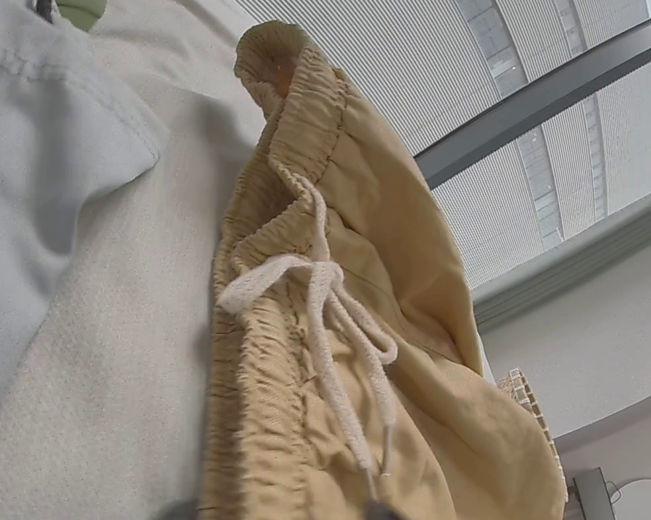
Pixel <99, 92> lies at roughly 3.7in from the camera.
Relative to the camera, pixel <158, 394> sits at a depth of 3.2in.
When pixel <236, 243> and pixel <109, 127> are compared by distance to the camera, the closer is pixel <109, 127>.
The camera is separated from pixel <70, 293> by 2.9in.
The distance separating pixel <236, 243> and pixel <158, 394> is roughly 3.0in.
